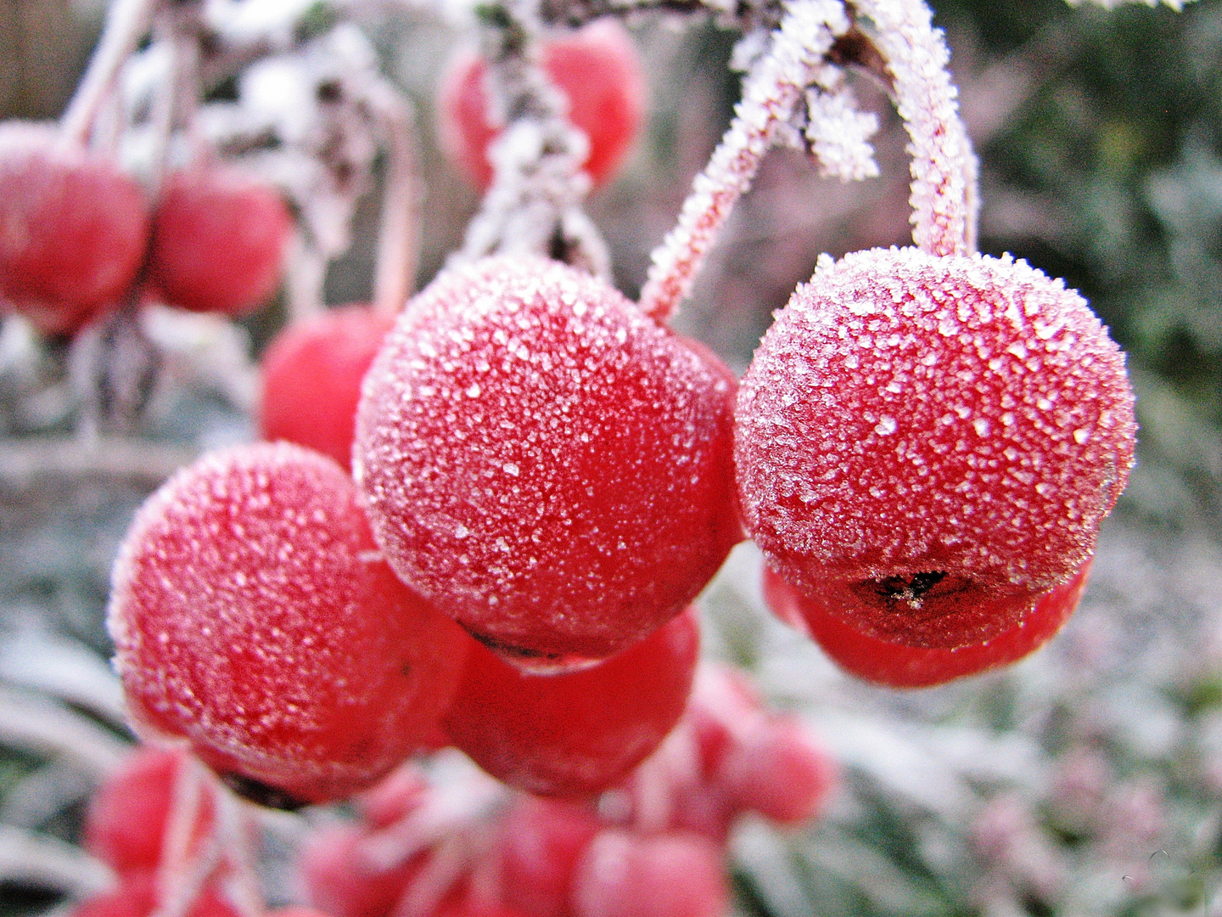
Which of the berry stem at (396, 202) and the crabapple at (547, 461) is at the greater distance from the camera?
The berry stem.
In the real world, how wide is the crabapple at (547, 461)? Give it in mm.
14 mm.
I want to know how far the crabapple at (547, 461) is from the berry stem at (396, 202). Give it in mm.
40 mm.
